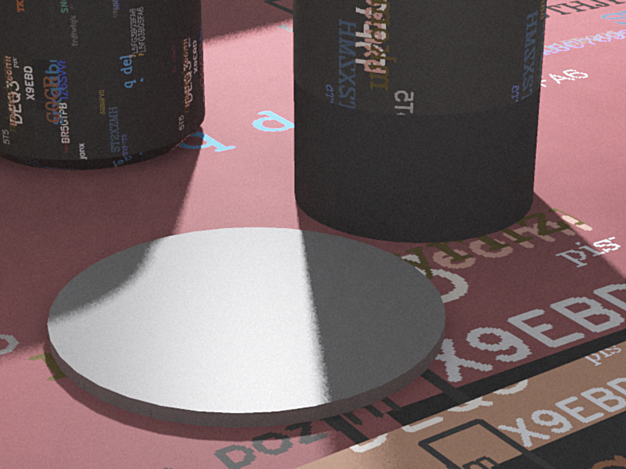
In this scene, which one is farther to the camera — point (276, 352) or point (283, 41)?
point (283, 41)

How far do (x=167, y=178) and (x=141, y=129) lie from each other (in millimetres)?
19

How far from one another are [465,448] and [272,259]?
191mm

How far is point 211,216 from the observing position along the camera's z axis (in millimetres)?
433

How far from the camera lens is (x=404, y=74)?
395 millimetres

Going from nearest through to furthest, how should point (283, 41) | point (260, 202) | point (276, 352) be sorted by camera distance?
point (276, 352)
point (260, 202)
point (283, 41)

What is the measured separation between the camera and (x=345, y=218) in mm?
421

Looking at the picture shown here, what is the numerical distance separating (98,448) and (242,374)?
41 mm

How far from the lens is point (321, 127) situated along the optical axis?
1.363 ft

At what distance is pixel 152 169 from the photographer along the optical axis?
1.540 feet

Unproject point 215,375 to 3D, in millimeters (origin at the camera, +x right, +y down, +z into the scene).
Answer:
(-23, 34, 338)

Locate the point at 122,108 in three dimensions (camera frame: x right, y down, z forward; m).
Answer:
(-0.062, -0.041, 0.457)

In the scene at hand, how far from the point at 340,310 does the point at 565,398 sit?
148 millimetres

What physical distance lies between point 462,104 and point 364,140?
0.099 feet

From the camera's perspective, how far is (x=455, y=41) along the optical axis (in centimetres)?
39.1

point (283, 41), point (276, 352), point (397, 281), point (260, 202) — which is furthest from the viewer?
point (283, 41)

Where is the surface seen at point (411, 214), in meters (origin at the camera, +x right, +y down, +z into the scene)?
(0.029, -0.006, 0.412)

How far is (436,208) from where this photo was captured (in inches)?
16.20

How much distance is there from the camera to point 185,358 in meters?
0.345

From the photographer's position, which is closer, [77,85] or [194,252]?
[194,252]

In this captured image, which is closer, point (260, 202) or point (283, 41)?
point (260, 202)

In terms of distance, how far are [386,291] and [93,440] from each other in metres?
0.097

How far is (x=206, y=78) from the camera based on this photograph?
557mm
